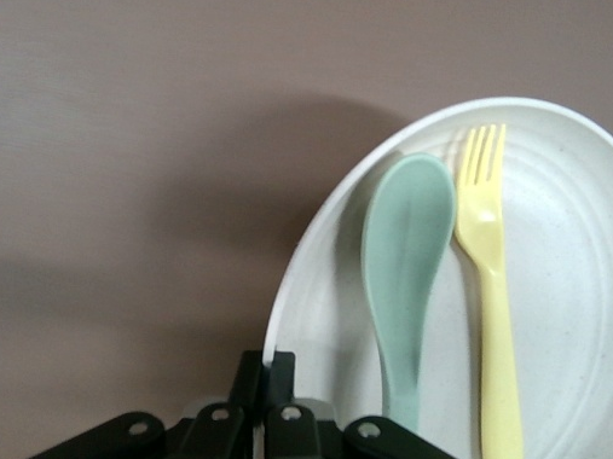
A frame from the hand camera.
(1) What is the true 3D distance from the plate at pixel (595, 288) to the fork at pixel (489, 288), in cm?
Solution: 5.1 centimeters.
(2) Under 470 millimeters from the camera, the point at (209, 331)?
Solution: Yes.
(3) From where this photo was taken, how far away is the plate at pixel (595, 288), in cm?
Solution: 20.5 centimeters.
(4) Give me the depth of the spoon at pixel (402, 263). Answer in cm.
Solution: 17.2 centimeters.
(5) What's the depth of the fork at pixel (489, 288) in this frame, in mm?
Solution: 194 millimeters.
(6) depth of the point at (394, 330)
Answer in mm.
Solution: 173 millimeters.
